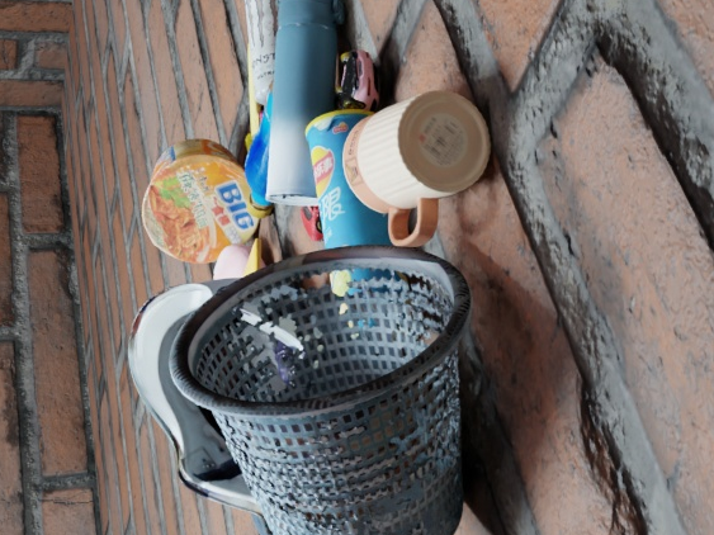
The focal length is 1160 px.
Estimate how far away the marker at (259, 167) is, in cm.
146.1
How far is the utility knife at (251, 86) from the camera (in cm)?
148.7
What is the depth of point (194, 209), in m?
1.466
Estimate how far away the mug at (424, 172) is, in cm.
90.0
